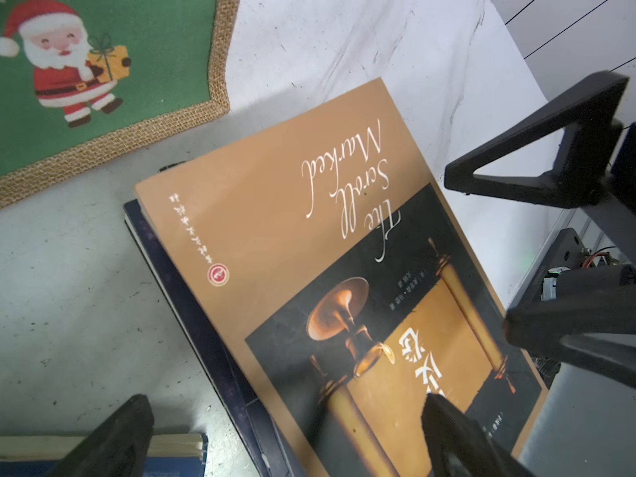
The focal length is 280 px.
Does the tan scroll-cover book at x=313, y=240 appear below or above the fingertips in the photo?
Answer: above
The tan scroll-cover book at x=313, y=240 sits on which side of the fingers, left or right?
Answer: right
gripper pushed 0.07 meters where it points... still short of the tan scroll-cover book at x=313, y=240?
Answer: no
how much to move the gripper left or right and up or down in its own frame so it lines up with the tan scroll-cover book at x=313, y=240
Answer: 0.014 meters to the right, 0.035 meters up
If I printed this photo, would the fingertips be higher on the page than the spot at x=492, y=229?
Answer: no
